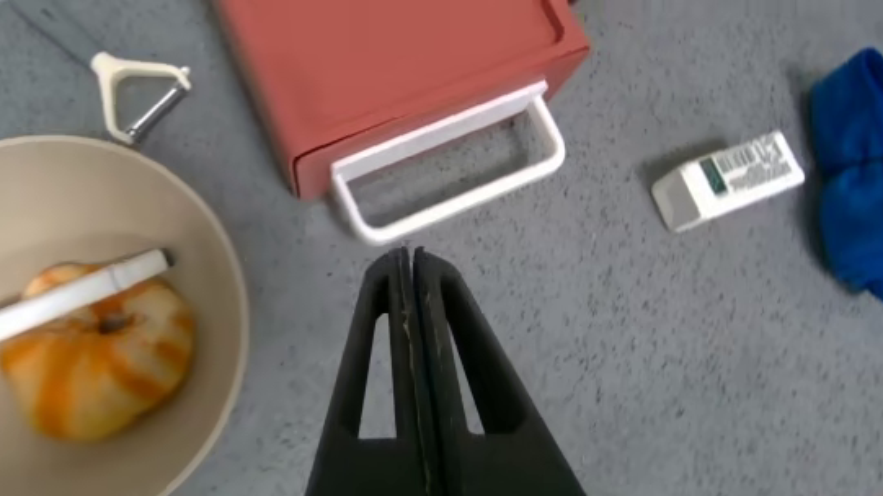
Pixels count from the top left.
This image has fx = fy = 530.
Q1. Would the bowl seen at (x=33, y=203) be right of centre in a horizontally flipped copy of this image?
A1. yes

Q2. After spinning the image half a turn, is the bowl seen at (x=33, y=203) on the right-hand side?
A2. yes

